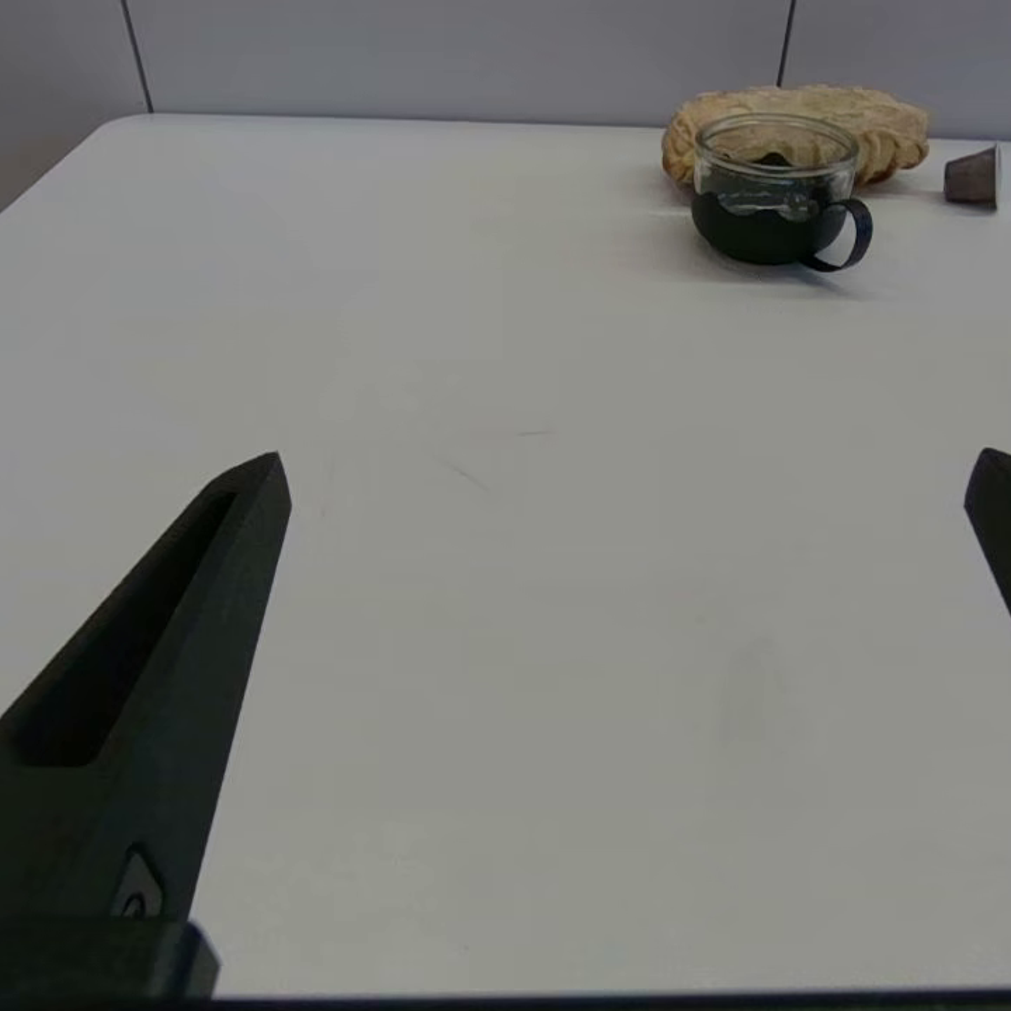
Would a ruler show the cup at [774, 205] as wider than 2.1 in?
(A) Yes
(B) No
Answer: A
